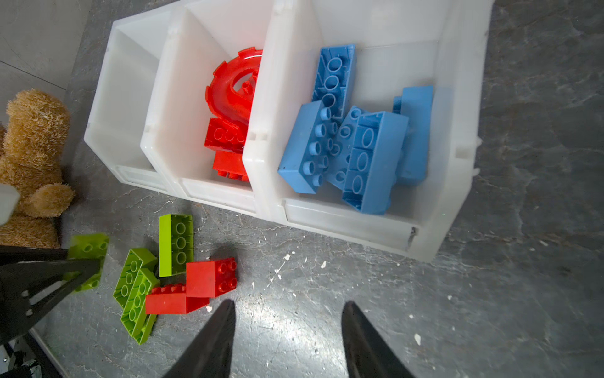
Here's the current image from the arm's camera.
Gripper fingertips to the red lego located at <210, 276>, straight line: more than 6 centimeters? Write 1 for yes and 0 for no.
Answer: 1
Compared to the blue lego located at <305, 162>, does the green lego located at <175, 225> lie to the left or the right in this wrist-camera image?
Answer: left
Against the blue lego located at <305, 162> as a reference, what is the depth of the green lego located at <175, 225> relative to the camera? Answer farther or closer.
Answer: farther
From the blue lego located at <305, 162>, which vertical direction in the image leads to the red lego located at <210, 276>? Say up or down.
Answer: down
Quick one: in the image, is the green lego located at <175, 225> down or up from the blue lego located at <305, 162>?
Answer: down
